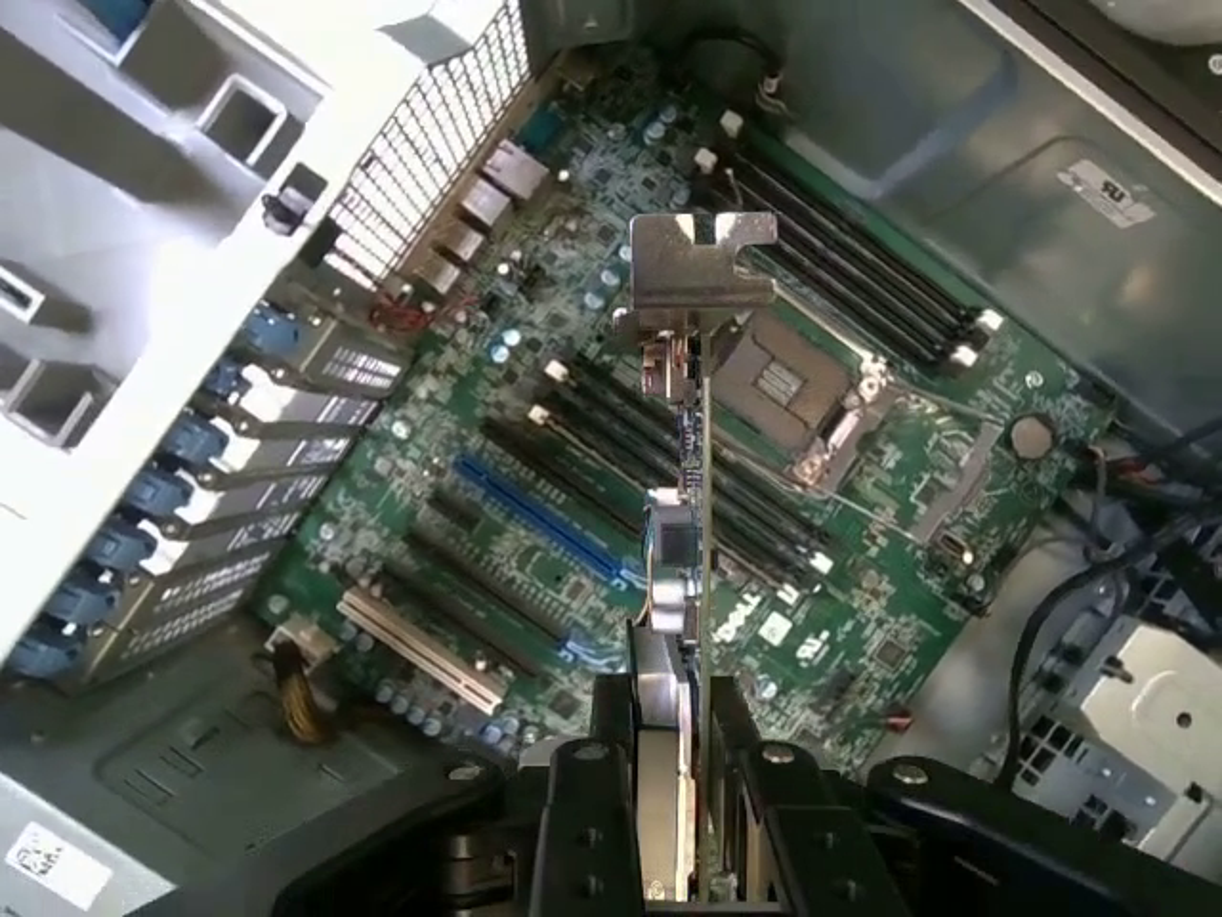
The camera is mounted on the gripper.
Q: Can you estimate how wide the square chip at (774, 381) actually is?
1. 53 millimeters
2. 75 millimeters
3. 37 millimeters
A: 1.
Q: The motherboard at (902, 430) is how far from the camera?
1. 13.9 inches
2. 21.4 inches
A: 1.
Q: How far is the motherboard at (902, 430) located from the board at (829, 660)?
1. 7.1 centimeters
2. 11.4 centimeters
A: 2.
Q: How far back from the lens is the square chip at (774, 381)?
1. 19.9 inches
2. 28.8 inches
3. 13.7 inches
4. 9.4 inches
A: 3.
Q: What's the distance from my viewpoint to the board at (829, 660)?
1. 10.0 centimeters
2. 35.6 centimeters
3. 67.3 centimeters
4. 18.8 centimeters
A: 2.
